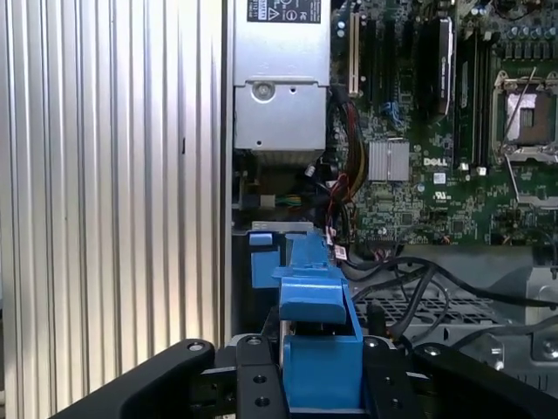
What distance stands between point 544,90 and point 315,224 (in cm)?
30.1

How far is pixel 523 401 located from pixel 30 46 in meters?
0.518

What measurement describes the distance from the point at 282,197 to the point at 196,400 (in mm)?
227

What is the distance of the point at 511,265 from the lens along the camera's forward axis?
1.313 ft

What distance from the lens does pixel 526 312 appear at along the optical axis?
30.9cm

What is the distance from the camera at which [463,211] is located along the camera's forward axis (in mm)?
386

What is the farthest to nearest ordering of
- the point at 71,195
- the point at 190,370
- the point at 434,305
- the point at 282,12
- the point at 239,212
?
the point at 71,195 > the point at 434,305 > the point at 239,212 > the point at 282,12 > the point at 190,370

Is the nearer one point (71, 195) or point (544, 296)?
point (544, 296)

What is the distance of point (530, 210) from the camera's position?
0.386m

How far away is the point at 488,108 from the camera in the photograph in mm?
372

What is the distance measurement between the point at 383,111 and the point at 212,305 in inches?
11.46

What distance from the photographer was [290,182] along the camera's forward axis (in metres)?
0.377

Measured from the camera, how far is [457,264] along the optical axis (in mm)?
401

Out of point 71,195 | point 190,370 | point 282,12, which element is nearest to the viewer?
point 190,370

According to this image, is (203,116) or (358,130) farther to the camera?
(203,116)

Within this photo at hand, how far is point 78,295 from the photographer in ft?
1.298

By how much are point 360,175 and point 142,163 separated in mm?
245

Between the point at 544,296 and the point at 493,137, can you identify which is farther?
the point at 493,137

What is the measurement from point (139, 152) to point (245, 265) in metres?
0.217

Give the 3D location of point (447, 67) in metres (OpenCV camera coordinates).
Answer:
(0.152, -0.132, 0.308)

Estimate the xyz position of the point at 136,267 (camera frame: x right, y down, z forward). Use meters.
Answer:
(-0.164, 0.062, 0.397)

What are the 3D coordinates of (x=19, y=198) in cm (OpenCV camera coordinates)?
(-30.0, -1.8, 39.6)

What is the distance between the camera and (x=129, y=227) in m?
0.396
